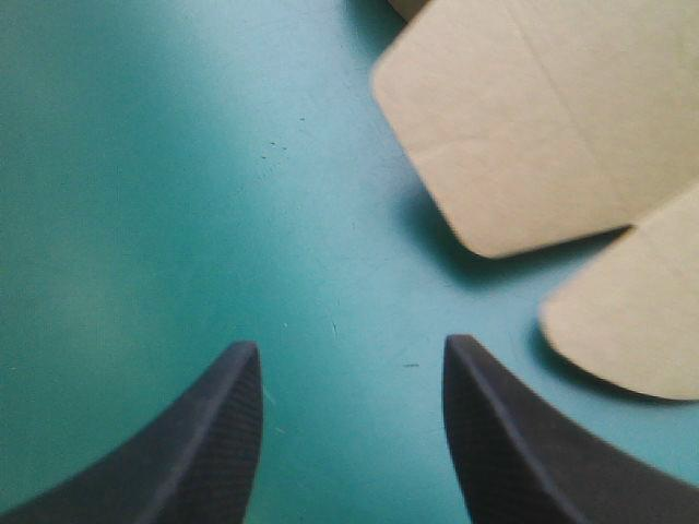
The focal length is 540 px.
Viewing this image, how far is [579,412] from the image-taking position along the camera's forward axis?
0.282m

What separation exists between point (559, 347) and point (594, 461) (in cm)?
22.9

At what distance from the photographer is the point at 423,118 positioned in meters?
0.298

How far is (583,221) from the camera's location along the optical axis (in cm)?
30.0

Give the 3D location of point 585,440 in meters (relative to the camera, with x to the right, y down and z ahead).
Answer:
(0.033, 0.029, 0.076)

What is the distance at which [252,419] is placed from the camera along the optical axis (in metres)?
0.110

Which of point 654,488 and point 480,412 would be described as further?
point 480,412

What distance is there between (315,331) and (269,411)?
0.051 metres

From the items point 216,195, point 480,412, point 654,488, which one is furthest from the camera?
point 216,195

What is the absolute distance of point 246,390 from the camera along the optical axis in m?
0.104

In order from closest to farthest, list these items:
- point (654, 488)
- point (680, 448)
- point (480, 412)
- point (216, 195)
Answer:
point (654, 488)
point (480, 412)
point (680, 448)
point (216, 195)

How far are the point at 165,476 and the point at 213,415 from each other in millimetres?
17

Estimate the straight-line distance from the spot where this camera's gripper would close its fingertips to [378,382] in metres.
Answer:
0.190

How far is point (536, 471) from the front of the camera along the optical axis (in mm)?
68

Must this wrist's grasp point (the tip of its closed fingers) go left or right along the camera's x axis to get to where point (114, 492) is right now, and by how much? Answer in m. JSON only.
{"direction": "left", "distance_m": 0.030}

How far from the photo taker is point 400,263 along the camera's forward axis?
1.090 feet

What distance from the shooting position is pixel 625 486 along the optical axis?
6.4cm

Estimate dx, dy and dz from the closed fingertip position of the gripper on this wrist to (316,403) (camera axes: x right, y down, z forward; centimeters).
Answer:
(-1.8, 6.2, 18.2)

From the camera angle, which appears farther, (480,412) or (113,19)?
(113,19)

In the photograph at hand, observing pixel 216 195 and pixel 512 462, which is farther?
pixel 216 195

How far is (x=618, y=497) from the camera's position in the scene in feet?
0.201

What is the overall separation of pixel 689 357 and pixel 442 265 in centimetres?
13.3

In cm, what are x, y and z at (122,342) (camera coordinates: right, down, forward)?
(-13.6, 6.6, 33.3)

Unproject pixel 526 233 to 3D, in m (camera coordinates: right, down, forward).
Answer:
(0.101, -0.001, 0.302)

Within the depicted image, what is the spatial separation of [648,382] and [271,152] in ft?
0.874

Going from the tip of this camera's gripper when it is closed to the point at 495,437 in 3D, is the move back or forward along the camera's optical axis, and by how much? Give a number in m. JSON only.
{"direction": "back", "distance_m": 0.037}

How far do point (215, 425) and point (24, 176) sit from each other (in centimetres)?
38.7
